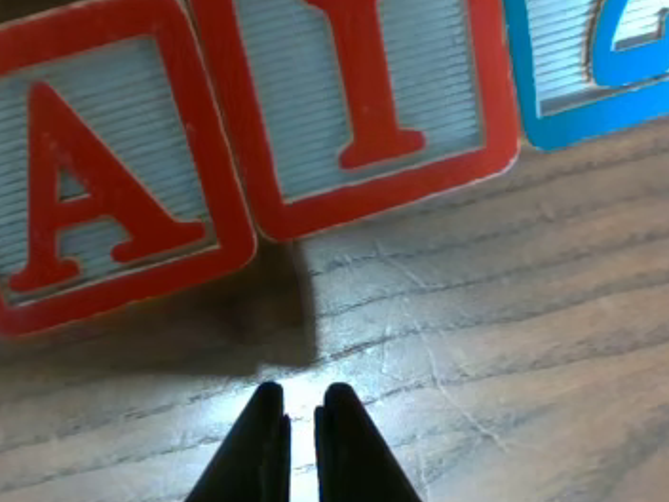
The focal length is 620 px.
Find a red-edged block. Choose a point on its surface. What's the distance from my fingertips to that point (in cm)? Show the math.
Where the fingertips would meet: at (291, 419), depth ≈ 9.5 cm
Red-edged block: at (50, 113), depth ≈ 5.8 cm
Forward = object depth - fingertip depth = 5.8 - 9.5 = -3.7 cm
Right of the fingertips ≈ -2.2 cm
Down from the fingertips ≈ -4.2 cm
Distance = sqrt(forward^2 + right^2 + down^2) = sqrt((-3.7)^2 + (-2.2)^2 + (-4.2)^2) = 6.0 cm
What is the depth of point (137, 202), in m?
0.062
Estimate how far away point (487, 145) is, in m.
0.067
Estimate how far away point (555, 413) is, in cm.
11.9
